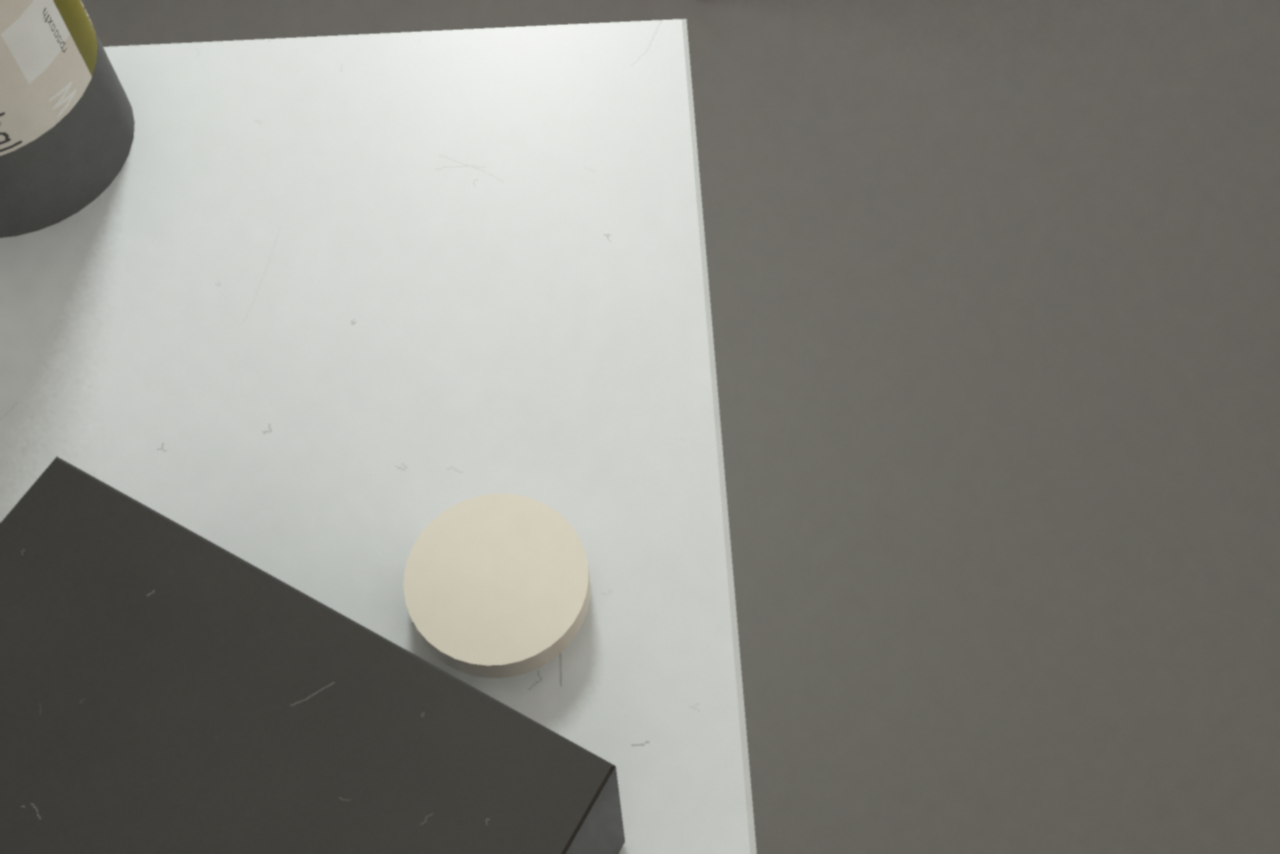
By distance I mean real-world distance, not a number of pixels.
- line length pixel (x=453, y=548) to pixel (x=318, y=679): 9.6 cm
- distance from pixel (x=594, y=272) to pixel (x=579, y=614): 13.2 cm
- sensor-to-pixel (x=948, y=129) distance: 159.0 cm
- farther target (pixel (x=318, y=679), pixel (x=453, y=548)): pixel (x=453, y=548)
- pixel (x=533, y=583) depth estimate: 42.9 cm
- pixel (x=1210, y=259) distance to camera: 149.8 cm
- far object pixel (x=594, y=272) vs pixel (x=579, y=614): pixel (x=594, y=272)
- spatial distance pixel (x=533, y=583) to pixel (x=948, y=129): 127.9 cm
